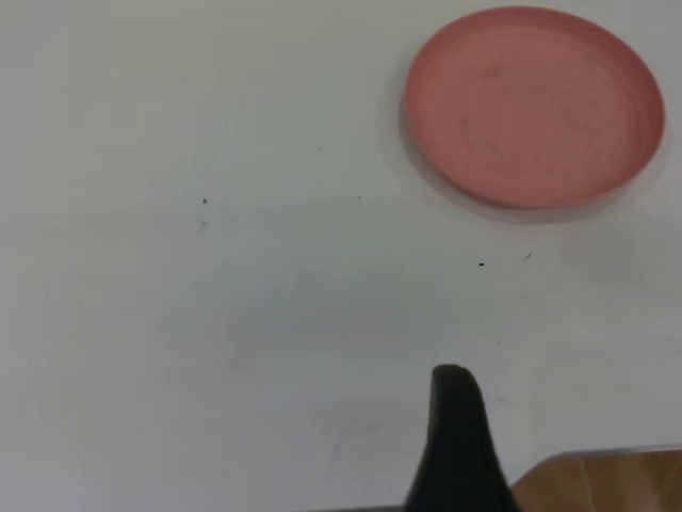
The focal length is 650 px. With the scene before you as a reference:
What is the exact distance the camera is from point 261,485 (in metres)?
0.397

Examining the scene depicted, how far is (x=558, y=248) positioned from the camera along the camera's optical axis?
1.538ft

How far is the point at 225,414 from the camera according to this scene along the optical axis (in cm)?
41.7

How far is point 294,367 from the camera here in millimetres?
430

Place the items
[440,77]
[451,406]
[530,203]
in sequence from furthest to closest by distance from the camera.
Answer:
[440,77]
[530,203]
[451,406]

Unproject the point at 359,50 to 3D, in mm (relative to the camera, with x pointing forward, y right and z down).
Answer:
(550, 9, -179)

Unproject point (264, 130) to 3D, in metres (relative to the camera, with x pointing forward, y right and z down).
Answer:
(0.516, -0.066, -0.105)

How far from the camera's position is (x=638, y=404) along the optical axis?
0.419 metres

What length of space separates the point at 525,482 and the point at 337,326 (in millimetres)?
153

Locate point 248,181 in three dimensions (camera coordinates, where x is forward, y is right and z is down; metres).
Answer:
(0.495, -0.075, -0.062)

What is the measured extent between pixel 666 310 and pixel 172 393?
1.096ft

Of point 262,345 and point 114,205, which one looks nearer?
point 262,345

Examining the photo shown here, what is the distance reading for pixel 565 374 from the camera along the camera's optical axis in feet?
1.404

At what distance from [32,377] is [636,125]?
1.557 feet

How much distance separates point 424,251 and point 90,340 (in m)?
0.237

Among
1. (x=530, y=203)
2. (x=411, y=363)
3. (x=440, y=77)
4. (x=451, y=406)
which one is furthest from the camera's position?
(x=440, y=77)

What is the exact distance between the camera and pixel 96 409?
1.374ft

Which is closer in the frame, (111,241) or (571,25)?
(111,241)

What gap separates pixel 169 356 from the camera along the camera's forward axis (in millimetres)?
434

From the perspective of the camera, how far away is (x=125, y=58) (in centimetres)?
54.9

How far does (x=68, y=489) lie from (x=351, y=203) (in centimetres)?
26.4

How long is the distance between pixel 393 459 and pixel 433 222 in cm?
17.2

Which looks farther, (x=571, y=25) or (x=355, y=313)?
(x=571, y=25)
